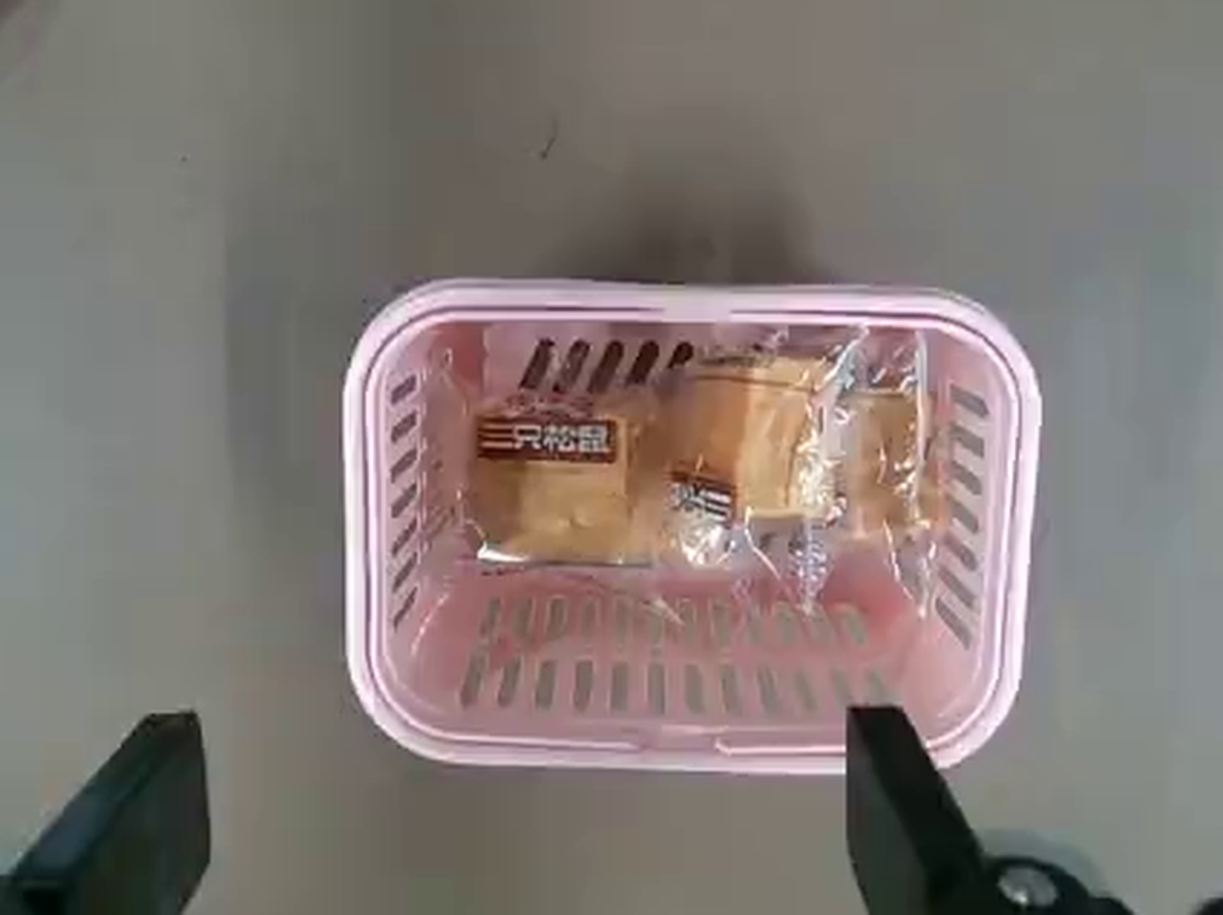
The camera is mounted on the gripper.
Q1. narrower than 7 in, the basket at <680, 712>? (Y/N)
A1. N

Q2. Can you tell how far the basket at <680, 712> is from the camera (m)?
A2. 0.490 m

